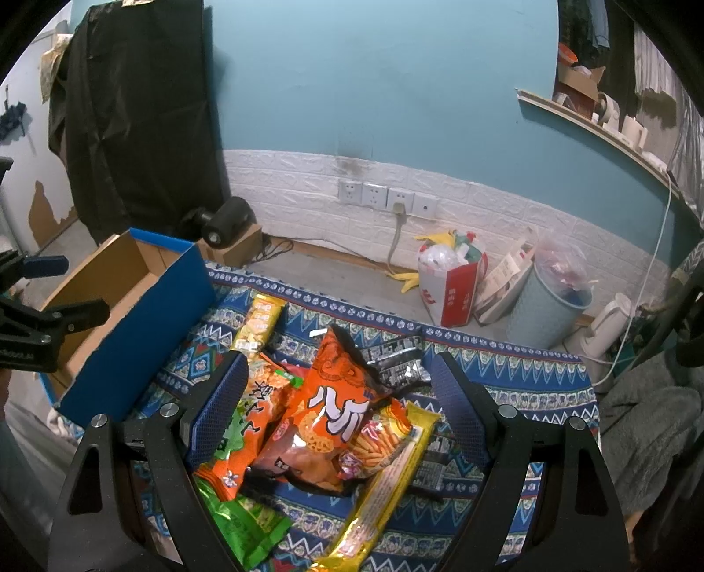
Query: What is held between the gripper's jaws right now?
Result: Nothing, the jaws are open.
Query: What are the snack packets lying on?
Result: The snack packets are lying on a blue patterned cloth.
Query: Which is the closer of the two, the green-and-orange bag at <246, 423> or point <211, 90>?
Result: green-and-orange bag at <246, 423>
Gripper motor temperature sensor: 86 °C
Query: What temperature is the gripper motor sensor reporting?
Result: The gripper motor sensor is reporting 86 °C.
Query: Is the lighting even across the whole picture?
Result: No, the room is fairly well lit in the middle, but the corners of the picture are dark.
